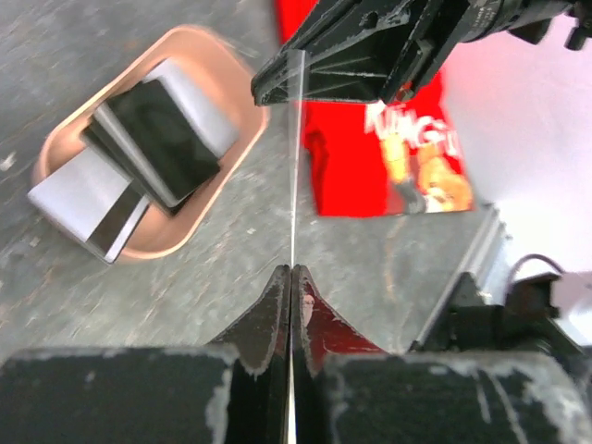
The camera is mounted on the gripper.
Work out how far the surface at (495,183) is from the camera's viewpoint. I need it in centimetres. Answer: Around 72.5 centimetres.
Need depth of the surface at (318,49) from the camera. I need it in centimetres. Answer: Roughly 21.7 centimetres.
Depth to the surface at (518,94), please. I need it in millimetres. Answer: The camera is 634 millimetres from the surface at (518,94).
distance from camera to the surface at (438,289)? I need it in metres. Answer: 0.545 metres or so.
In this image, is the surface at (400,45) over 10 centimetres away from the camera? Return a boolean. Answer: True
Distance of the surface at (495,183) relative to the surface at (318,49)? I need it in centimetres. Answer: It's about 61.8 centimetres.
